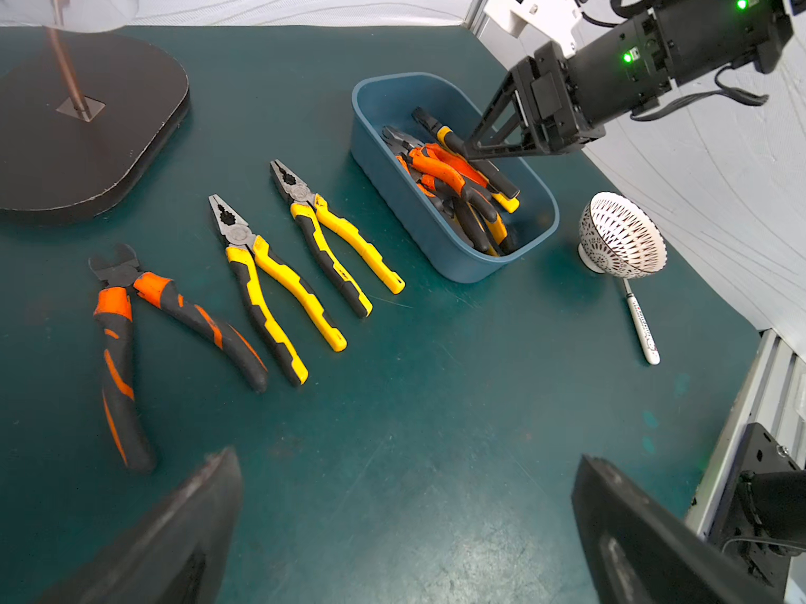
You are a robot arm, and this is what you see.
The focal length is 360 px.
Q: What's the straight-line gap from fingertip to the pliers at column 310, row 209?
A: 28.2 centimetres
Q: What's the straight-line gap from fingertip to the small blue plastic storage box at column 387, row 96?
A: 40.8 centimetres
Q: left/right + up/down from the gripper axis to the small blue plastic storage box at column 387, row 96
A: 2.3 centimetres left, 7.6 centimetres up
